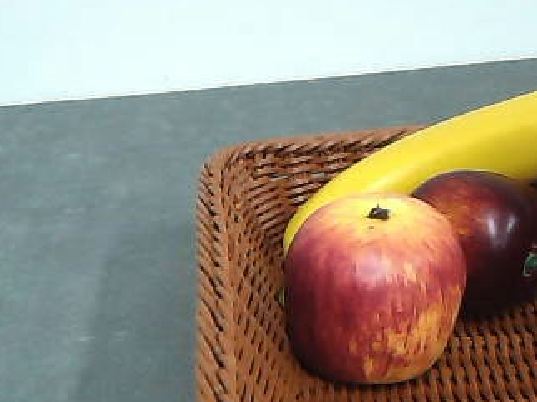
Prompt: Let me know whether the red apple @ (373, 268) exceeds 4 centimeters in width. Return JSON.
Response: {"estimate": true}

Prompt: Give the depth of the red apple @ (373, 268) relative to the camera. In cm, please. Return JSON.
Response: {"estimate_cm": 27.3}

